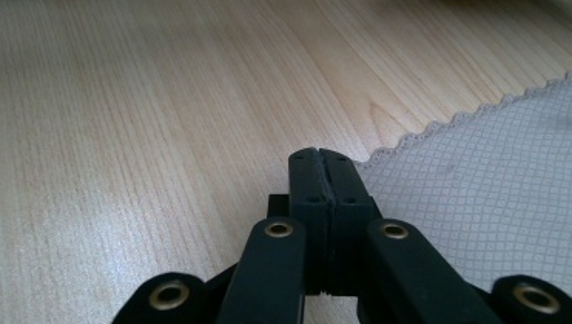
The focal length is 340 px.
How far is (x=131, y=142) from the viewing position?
0.119 m

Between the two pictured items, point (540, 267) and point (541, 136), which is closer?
point (540, 267)

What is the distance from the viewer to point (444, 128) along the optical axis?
0.133 m

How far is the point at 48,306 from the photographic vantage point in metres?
0.091

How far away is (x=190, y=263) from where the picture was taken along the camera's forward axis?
100mm

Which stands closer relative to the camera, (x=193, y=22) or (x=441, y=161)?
(x=441, y=161)

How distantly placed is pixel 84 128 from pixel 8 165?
0.083ft

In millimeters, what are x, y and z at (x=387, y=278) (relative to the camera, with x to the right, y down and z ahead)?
(18, 21, 60)

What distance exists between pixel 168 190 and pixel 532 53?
0.583 feet

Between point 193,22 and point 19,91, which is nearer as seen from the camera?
point 19,91

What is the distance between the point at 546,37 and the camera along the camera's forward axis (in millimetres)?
168

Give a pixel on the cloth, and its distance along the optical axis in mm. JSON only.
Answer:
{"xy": [520, 173], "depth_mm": 125}

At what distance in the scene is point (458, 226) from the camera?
0.112m

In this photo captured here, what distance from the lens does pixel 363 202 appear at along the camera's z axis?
75 millimetres

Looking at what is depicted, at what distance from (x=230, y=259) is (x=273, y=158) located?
0.126ft

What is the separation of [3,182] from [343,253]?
0.109 m

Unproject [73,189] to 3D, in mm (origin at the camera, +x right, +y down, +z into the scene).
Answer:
(-69, 9, 109)

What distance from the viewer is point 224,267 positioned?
100 millimetres
